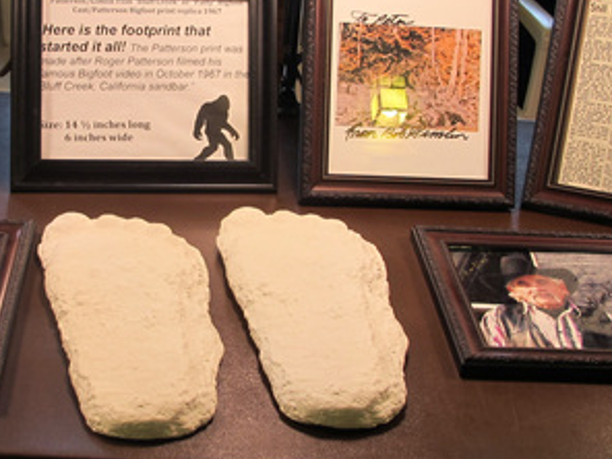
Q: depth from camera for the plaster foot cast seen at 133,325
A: roughly 1.62 m
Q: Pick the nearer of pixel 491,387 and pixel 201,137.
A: pixel 491,387
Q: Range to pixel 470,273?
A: roughly 1.73 m
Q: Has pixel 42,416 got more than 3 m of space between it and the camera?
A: no
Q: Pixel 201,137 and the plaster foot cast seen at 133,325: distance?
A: roughly 0.34 m
